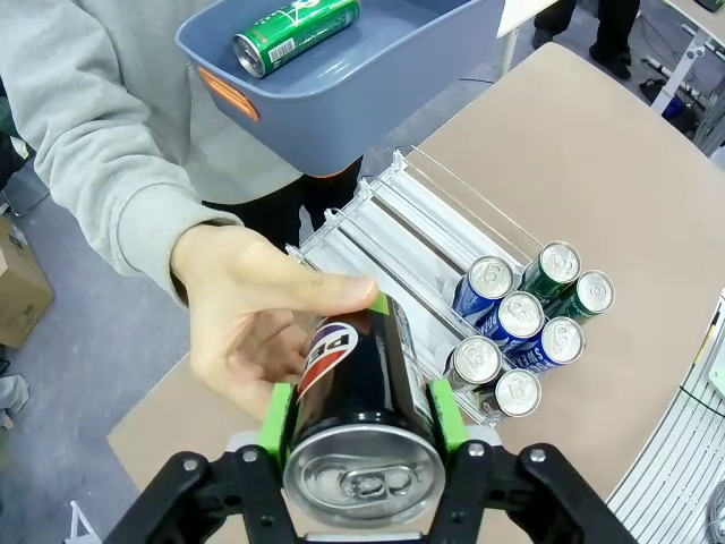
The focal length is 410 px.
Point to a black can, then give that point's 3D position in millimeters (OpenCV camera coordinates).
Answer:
(363, 380), at (0, 32, 123)

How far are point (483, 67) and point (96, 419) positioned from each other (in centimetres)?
248.6

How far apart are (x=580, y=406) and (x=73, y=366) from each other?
185.0cm

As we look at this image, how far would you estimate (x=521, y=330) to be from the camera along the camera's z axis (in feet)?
1.335

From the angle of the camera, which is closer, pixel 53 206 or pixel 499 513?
pixel 499 513

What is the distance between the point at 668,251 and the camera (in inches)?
22.50

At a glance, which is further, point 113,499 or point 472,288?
point 113,499

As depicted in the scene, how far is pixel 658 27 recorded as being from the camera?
6.838ft

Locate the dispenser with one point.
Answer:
[421, 232]

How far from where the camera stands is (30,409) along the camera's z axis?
1359 mm

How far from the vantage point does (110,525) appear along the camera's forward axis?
121.9cm

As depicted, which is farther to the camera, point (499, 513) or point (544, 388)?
point (544, 388)

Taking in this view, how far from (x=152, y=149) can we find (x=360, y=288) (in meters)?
0.247

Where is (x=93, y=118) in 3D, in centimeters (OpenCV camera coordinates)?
(-24.8, -14.3, 29.7)

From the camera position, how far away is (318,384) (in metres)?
0.128

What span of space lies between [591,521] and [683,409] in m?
0.811

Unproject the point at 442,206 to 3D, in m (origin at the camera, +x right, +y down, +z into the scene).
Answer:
(0.120, -0.104, 0.613)

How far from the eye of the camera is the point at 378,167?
173.0 cm

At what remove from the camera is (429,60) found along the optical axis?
31.6cm
